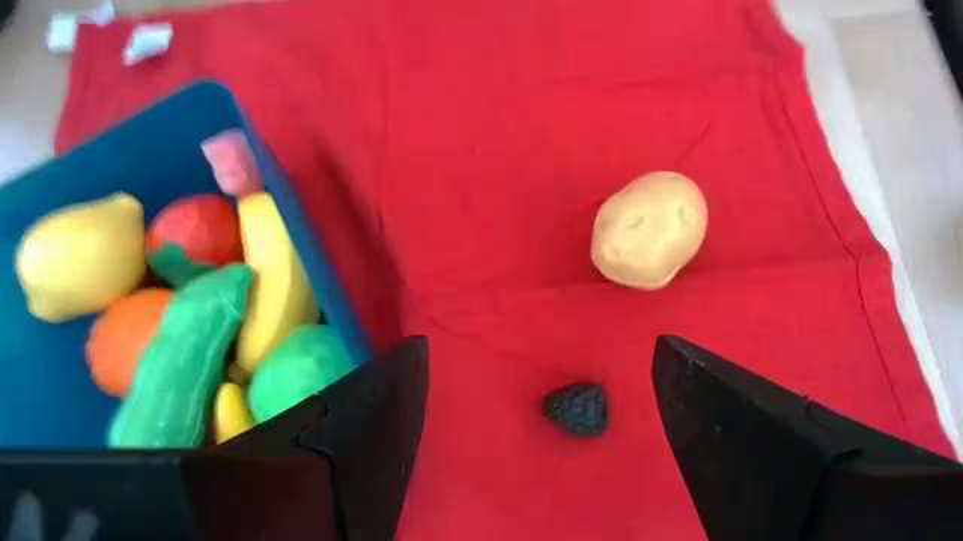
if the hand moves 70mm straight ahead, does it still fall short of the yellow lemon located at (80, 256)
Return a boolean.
true
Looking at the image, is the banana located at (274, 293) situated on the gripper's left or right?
left
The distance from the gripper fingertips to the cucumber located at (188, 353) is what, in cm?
15cm
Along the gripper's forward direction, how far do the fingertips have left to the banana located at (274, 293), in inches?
4in
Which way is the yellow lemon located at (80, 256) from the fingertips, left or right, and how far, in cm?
left: 18cm
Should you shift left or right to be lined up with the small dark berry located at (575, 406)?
right
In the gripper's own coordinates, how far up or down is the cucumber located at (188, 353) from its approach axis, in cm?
down: 4cm
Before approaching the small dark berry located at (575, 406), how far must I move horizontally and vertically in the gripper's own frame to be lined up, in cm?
right: 3cm and down: 6cm
